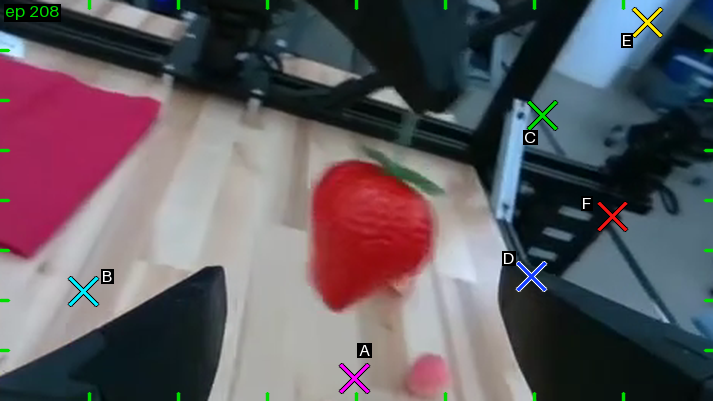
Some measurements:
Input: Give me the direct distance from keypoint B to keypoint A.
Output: 20.3 cm
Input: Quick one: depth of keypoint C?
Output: 365.7 cm
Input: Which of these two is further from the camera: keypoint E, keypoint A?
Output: keypoint E
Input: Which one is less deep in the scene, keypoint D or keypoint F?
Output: keypoint D
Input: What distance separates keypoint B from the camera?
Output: 33.1 cm
